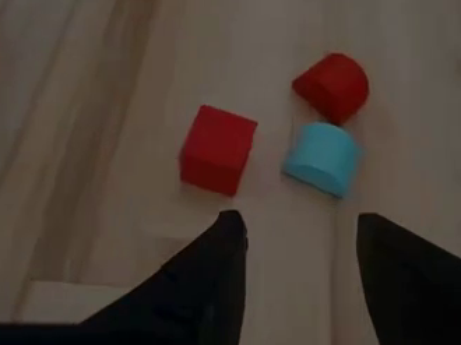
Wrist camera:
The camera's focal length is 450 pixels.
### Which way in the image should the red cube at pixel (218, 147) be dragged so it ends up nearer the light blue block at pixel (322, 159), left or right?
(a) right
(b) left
a

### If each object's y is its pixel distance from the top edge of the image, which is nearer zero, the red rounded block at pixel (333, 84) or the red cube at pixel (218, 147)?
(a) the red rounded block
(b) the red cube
a

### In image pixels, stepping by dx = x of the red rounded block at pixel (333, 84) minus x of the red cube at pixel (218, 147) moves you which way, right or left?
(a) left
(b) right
b

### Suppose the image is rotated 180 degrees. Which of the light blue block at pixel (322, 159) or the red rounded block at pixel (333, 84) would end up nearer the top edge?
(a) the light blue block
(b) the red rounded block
a

